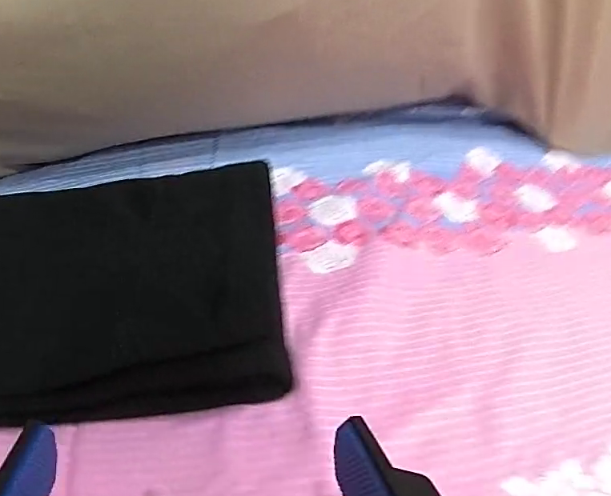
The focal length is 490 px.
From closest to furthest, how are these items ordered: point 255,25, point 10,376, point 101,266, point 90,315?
point 10,376
point 90,315
point 101,266
point 255,25

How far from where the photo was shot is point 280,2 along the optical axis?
13.24 inches

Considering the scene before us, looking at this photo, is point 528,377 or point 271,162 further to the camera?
point 271,162

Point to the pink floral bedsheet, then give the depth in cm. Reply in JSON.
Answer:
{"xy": [472, 373], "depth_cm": 25.9}

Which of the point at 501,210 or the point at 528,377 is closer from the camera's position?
the point at 528,377

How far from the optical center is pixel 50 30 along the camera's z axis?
305 mm

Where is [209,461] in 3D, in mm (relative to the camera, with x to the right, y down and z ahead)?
(-42, 99, 212)

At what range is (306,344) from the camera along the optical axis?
27.6 cm

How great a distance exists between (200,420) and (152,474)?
38mm

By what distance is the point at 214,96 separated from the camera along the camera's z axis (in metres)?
0.399

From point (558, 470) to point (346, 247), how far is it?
20.5 cm

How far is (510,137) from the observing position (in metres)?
0.486

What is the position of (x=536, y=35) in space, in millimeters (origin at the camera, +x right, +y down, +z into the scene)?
(224, -197, 395)

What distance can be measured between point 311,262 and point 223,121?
17.8 centimetres

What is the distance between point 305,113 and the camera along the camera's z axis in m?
0.456

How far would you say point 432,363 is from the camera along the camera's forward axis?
26.5 cm

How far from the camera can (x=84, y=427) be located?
22.3 centimetres

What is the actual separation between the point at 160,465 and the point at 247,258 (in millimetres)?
112
